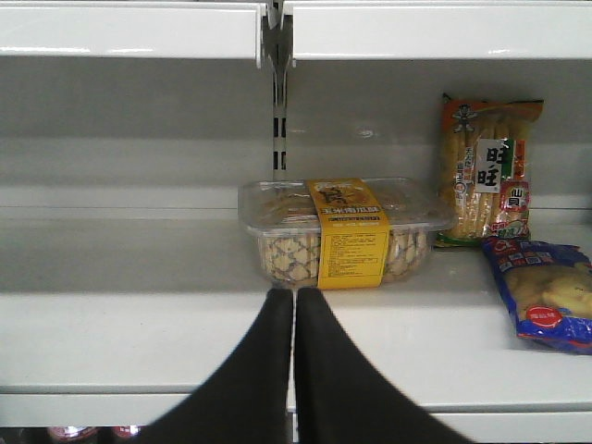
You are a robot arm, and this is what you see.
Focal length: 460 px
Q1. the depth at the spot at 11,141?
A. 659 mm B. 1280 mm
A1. A

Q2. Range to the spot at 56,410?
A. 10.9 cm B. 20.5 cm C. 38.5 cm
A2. C

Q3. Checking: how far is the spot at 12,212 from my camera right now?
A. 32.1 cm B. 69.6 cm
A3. B

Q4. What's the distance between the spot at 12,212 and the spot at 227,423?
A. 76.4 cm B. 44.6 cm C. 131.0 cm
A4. A

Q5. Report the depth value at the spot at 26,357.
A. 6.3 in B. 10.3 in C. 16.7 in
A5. C

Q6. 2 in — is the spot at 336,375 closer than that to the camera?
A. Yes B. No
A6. B

